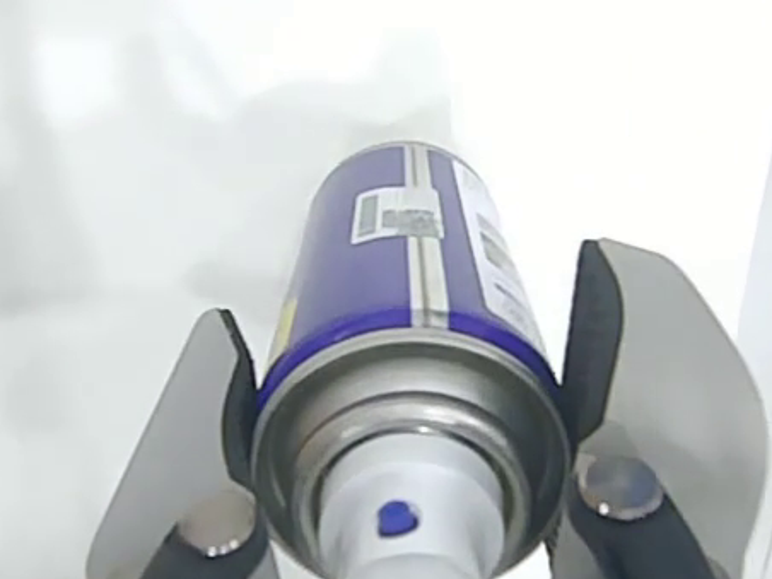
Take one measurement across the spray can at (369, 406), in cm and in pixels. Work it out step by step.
Physical size ≈ 3.8 cm
Endpoints: (253, 447), (541, 346)
Apparent size = √((541 − 253)² + (447 − 346)²) = 305 px
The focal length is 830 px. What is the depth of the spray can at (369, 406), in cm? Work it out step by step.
Distance from the camera = focal length × physical size ÷ apparent size = 830 × 3.8 ÷ 305 = 10.3 cm
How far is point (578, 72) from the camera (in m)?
0.199
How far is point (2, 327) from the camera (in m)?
0.205
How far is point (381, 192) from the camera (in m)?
0.138
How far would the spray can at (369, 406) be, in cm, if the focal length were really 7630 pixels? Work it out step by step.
Distance from the camera = focal length × physical size ÷ apparent size = 7630 × 3.8 ÷ 305 = 95.1 cm
